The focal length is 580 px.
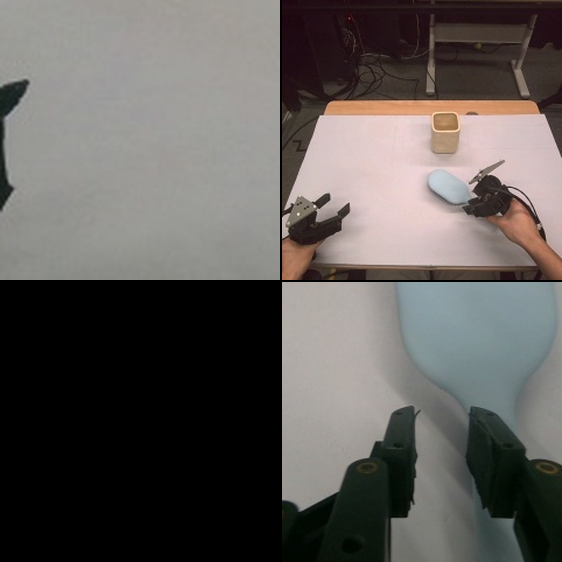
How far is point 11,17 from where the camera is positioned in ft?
0.720

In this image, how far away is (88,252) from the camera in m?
0.150

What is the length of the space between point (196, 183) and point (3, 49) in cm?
8.7

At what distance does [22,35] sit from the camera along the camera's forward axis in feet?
0.693

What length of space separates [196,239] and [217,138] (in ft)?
0.131

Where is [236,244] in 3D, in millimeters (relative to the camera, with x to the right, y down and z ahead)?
(26, 28, 156)

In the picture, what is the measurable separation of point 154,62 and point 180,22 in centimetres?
2.8

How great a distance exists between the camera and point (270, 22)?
0.758ft

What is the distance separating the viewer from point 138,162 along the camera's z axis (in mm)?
173

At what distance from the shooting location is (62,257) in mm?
148

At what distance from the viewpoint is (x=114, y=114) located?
0.613 feet

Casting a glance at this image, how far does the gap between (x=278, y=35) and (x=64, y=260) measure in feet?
0.422

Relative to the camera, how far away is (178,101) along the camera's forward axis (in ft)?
0.634

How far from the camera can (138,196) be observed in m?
0.164

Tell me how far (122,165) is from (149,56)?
5.4 centimetres

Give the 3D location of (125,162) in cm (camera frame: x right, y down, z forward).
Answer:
(-0.4, 0.7, 17.3)

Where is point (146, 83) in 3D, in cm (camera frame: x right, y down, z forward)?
(0.2, -2.0, 19.9)
